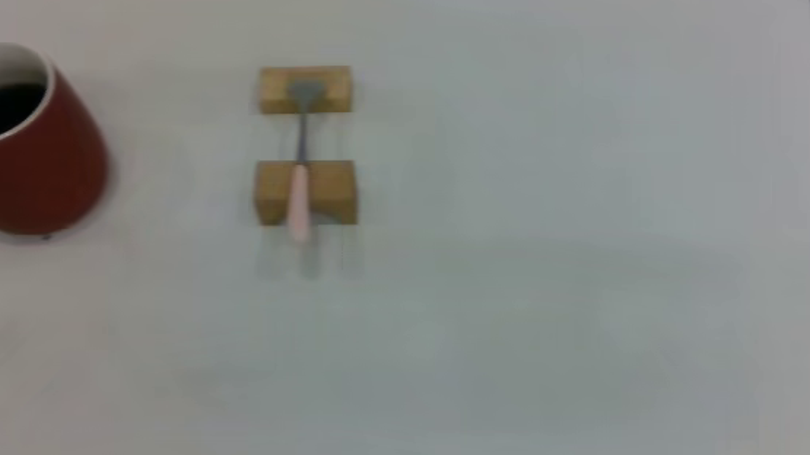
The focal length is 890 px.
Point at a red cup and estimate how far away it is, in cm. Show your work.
Location: (37, 174)
Endpoints: (38, 54), (38, 234)
Apparent span = 234 − 54 = 180 px
Real span ≈ 11.2 cm
Distance = focal length × real span ÷ apparent span = 890 × 11.2 ÷ 180 = 55.4 cm
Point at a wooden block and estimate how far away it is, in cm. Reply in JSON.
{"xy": [336, 76], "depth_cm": 64.1}
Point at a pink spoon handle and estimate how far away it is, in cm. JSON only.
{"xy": [297, 215], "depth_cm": 55.2}
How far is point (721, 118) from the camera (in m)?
0.65
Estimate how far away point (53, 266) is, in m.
0.57
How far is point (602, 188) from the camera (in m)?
0.62
